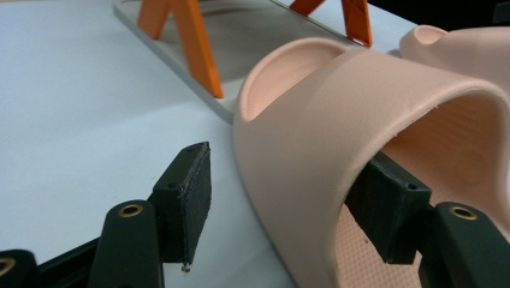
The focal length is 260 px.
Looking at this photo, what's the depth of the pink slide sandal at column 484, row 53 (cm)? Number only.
26.8
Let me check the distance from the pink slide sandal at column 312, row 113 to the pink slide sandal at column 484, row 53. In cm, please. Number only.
27.7
